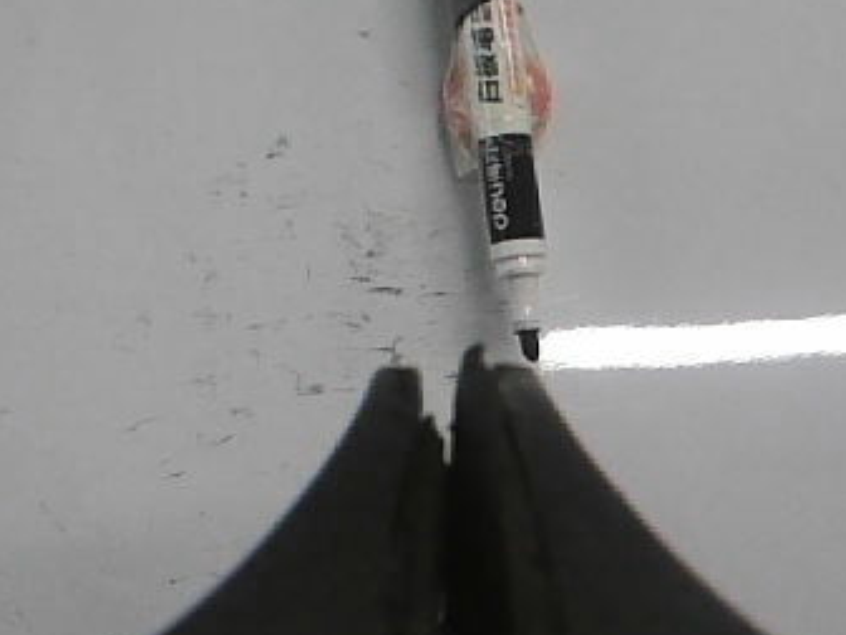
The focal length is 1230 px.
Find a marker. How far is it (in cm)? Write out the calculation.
Pixel: (494, 102)
Edges: (444, 107), (547, 102)
Span in the image = √((547 − 444)² + (107 − 102)²) = 103 px
Physical span ≈ 2.8 cm
Distance = focal length × physical span ÷ span in the image = 1230 × 2.8 ÷ 103 = 33.4 cm
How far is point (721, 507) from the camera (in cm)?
32.4
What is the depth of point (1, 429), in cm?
33.1
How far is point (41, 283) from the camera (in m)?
0.34
